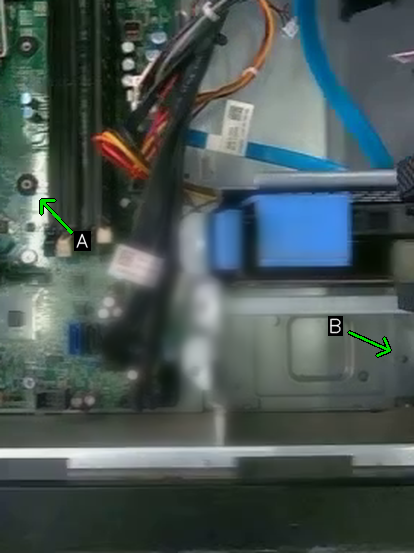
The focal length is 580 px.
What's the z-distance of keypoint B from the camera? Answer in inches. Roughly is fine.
12 inches.
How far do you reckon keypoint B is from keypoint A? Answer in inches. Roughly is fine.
8 inches.
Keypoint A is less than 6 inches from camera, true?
No.
